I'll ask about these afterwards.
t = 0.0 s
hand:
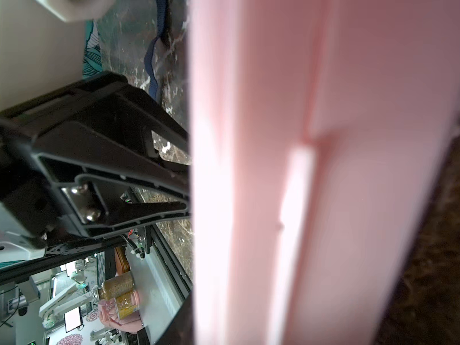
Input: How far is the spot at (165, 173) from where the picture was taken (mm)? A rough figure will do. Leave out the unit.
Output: 105
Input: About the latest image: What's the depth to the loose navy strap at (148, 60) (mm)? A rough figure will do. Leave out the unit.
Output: 207
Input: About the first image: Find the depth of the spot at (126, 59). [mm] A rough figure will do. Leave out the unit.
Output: 327
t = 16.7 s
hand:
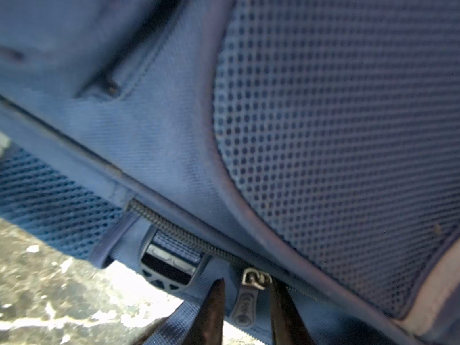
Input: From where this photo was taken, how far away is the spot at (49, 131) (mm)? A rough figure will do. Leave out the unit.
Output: 71
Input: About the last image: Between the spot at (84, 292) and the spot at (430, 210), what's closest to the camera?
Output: spot at (430, 210)
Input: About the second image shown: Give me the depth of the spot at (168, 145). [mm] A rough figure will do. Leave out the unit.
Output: 65
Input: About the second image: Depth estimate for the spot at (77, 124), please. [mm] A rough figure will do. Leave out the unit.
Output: 69
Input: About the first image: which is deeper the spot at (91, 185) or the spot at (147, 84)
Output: spot at (147, 84)
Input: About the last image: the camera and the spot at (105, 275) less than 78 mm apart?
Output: No
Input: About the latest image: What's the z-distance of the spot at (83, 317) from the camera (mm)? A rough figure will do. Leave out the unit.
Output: 135
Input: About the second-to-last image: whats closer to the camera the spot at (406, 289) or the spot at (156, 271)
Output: spot at (406, 289)
